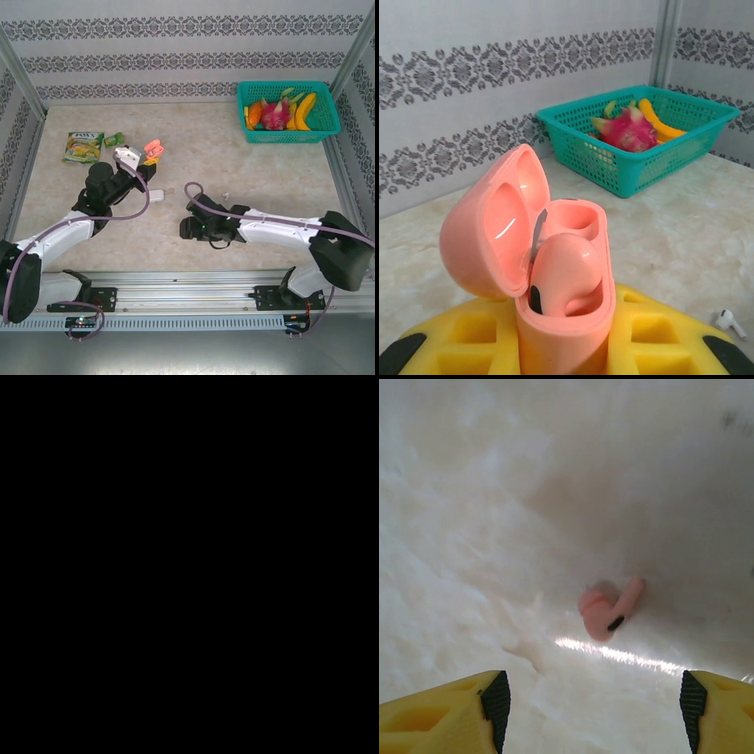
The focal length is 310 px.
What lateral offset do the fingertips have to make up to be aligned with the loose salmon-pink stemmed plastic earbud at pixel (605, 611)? Right by 0.5 cm.
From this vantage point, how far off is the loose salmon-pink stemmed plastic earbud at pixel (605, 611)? 13.5 cm.
